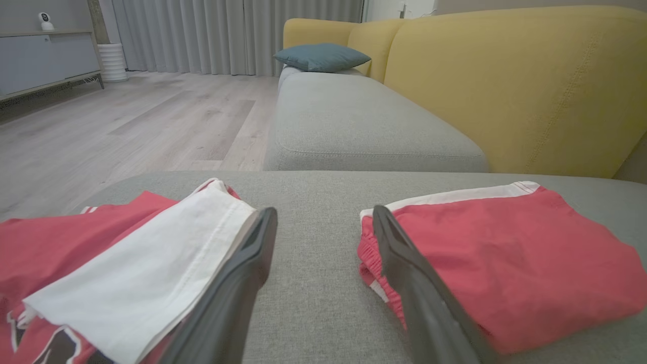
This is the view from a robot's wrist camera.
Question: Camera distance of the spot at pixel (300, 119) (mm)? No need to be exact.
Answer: 661 mm

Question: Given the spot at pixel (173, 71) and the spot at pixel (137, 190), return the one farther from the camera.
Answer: the spot at pixel (173, 71)

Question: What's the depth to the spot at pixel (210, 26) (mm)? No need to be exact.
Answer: 2993 mm

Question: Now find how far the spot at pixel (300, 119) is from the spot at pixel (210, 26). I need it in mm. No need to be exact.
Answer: 3279 mm

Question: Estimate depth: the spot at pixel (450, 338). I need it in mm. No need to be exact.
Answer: 55 mm

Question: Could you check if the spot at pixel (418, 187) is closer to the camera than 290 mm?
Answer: no

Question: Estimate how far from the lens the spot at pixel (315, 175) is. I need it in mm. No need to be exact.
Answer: 391 mm

